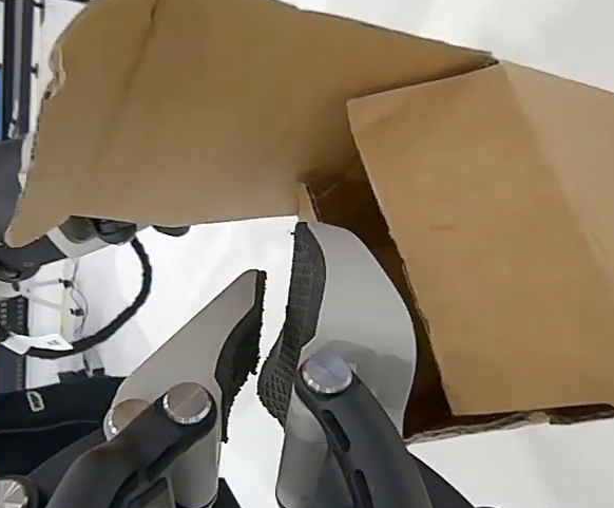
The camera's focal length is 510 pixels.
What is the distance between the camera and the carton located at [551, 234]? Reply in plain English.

Approximately 10.7 cm.

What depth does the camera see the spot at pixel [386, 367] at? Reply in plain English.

Its depth is about 9.3 cm.

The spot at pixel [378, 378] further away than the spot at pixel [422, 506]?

yep

